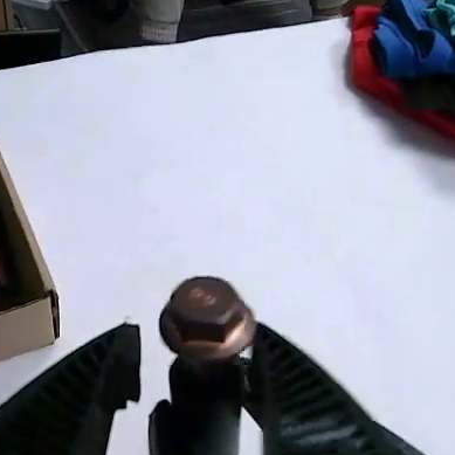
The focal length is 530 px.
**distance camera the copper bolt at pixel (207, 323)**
112 millimeters

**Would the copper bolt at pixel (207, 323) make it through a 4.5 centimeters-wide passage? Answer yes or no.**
Yes

